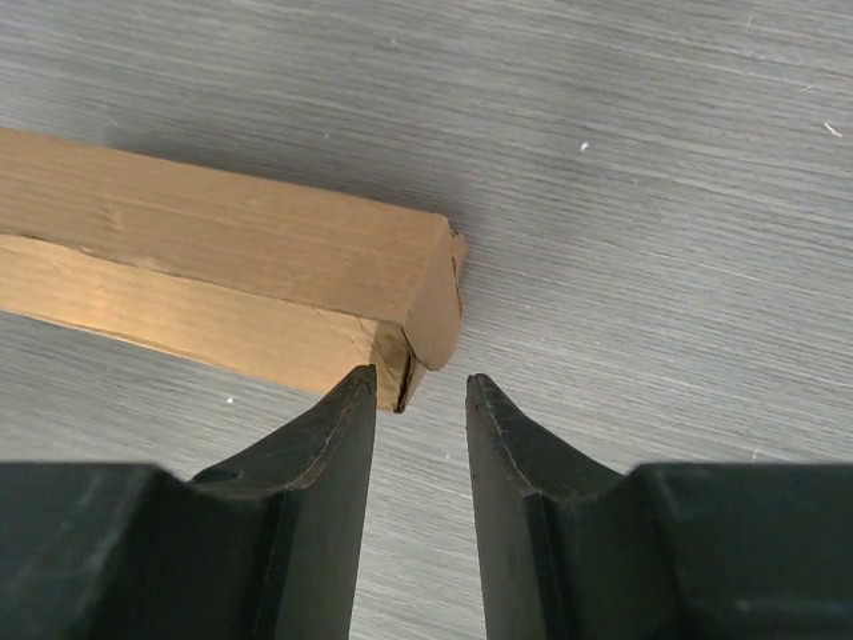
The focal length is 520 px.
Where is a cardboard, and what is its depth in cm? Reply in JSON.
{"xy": [291, 286], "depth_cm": 12.5}
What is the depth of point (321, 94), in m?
0.231
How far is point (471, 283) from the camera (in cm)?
24.0
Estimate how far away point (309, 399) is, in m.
0.265
